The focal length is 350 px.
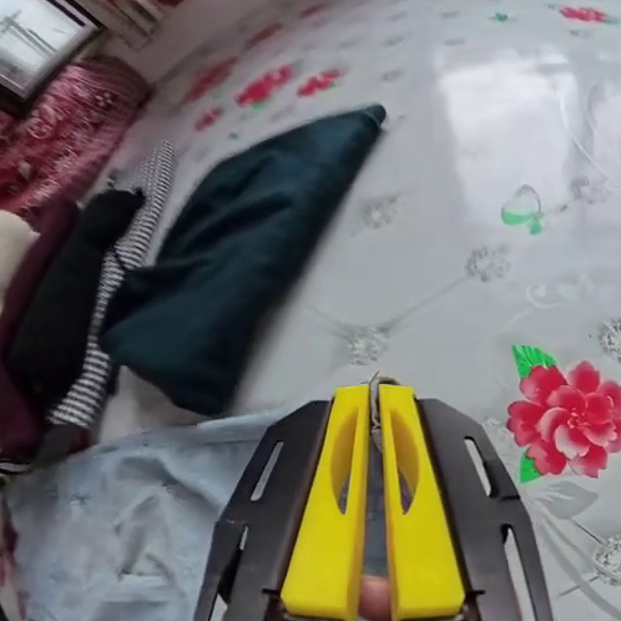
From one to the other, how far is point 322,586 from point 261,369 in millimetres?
241

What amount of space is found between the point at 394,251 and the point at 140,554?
0.38m

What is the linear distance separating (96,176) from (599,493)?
1.34m

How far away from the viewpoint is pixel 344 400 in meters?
0.11

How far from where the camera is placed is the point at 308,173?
31.6cm

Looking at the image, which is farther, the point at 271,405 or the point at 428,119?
the point at 428,119

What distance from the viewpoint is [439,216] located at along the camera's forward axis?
0.26 meters

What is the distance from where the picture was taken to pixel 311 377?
258mm

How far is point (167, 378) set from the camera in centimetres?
26.3

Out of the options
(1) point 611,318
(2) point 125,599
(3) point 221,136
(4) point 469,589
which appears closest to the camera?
(4) point 469,589

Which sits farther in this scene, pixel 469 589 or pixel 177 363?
pixel 177 363

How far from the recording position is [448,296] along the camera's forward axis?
229 mm

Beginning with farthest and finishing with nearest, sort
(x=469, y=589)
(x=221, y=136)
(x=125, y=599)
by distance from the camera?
(x=221, y=136) > (x=125, y=599) > (x=469, y=589)

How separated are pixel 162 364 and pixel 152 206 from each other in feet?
1.24

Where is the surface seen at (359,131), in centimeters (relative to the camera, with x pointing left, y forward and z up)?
(-4.2, 32.5, 17.6)

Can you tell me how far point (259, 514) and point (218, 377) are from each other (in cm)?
20.2

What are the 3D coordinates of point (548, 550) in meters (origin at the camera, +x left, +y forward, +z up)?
(-0.126, 0.127, -0.122)

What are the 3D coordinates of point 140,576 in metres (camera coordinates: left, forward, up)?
(0.190, 0.271, -0.258)

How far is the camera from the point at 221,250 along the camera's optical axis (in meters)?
0.34

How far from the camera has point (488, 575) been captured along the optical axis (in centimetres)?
4.7

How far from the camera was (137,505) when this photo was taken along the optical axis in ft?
1.03

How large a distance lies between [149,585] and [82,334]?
1.054ft

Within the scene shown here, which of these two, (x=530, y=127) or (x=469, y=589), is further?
(x=530, y=127)
